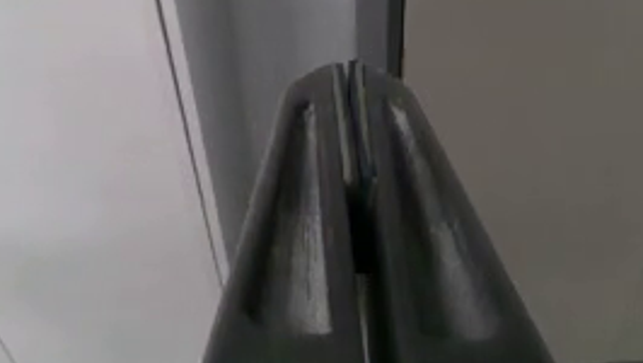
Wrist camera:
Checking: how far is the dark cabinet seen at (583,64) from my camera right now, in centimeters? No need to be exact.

Roughly 70cm

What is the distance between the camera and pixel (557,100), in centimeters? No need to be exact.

Roughly 73cm

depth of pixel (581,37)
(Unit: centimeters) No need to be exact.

Roughly 67cm

